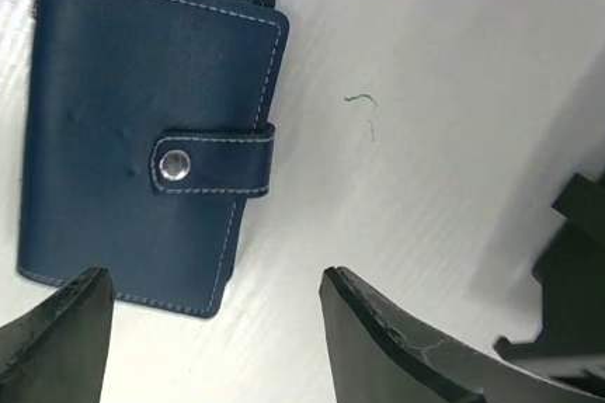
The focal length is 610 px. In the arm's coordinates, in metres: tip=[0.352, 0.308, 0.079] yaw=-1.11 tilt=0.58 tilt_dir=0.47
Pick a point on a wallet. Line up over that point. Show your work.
Wallet: at (160, 42)
Going straight down, the gripper lands at: (217, 213)
Error right in the image ≈ -0.018 m
Error up in the image ≈ 0.055 m
Image right, in the arm's axes = (cos(yaw), sin(yaw)) = (cos(-1.11), sin(-1.11)) = (0.445, -0.896)
Image up, in the arm's axes = (-sin(yaw), cos(yaw)) = (0.896, 0.445)
Move = error right × image right + error up × image up = -0.018 × (0.445, -0.896) + 0.055 × (0.896, 0.445) = (0.041, 0.041) m
Target = tip + move = (0.352, 0.308) + (0.041, 0.041) = (0.393, 0.349) m
Distance to move = √(0.041² + 0.041²) = 0.058 m
Lined up already (within 0.02 m)? 0.058 ≥ 0.02, so no
